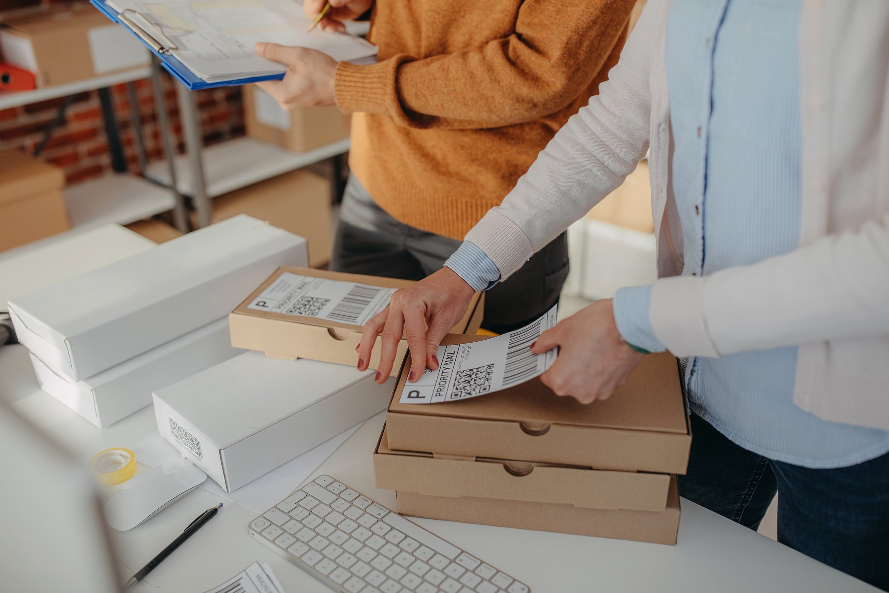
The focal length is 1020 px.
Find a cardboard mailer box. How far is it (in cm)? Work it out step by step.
Position in the image: (556, 423)
Edge pixels: (386, 423), (687, 423)
Size in the image = 687 - 386 = 301 px
Physical size ≈ 26.5 cm
Distance from the camera = focal length · physical size / size in the image = 1020 · 26.5 / 301 = 89.8 cm
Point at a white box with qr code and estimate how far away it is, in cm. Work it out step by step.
Position in the image: (262, 412)
Edge pixels: (159, 430), (392, 388)
Size in the image = √((392 - 159)² + (430 - 388)²) = 237 px
Physical size ≈ 24.0 cm
Distance from the camera = focal length · physical size / size in the image = 1020 · 24.0 / 237 = 103.3 cm
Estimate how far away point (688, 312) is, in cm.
82.8
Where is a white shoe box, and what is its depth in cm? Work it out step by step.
Position in the image: (150, 295)
Edge pixels: (22, 343), (299, 236)
Size in the image = √((299 - 22)² + (343 - 236)²) = 297 px
Physical size ≈ 33.1 cm
Distance from the camera = focal length · physical size / size in the image = 1020 · 33.1 / 297 = 113.7 cm
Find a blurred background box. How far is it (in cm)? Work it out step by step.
Position in the image: (291, 122)
Edge pixels: (244, 111), (348, 135)
Size in the image = √((348 - 244)² + (135 - 111)²) = 107 px
Physical size ≈ 24.9 cm
Distance from the camera = focal length · physical size / size in the image = 1020 · 24.9 / 107 = 237.4 cm
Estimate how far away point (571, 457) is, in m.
0.893
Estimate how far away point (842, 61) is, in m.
0.788
